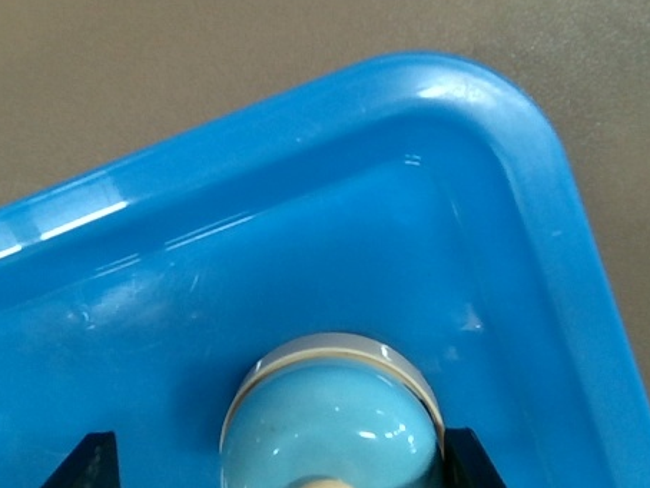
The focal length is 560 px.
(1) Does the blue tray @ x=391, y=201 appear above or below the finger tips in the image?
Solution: In the image, the blue tray @ x=391, y=201 is above the finger tips.
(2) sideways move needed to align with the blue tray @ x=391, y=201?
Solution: Roughly 3.2 cm to the right for the blue tray @ x=391, y=201.
